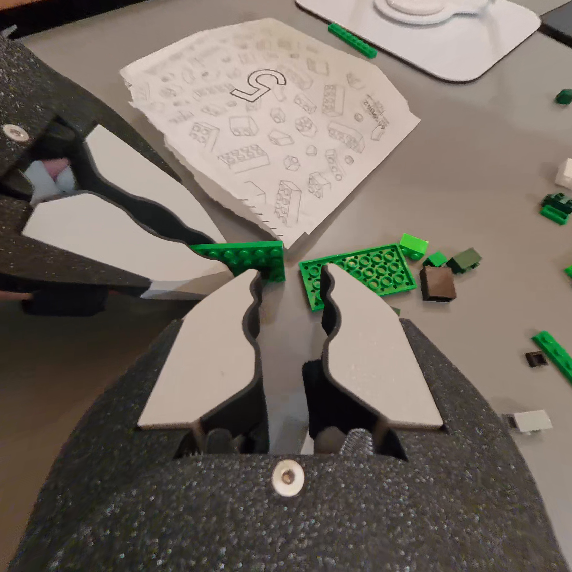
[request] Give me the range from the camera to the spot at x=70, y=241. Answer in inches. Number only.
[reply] 3.7
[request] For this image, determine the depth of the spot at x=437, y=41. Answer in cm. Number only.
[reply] 26.7
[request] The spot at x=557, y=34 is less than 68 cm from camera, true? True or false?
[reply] true
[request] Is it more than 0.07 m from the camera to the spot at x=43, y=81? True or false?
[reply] true
